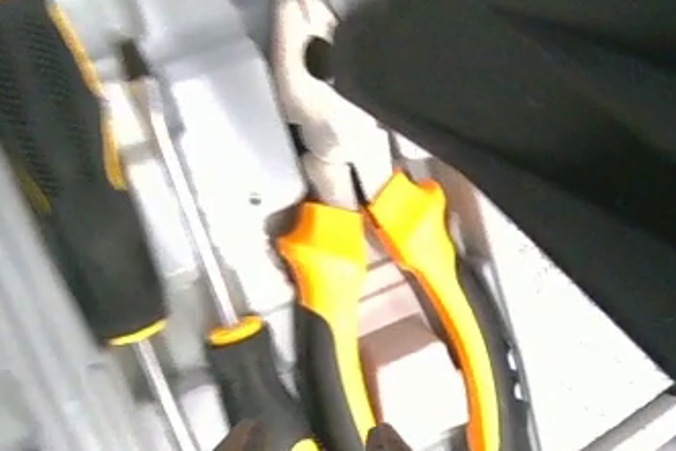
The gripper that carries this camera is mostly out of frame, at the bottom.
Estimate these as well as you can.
Prompt: How far is the orange-handled pliers laterally from where the fingertips are?
Response: Right: 8 mm.

Prompt: how far to the black-and-yellow screwdriver at column 33, row 72 from the fingertips
Response: 100 mm.

Prompt: What's the along-axis gap between the gripper tips and the orange-handled pliers?
Response: 82 mm.

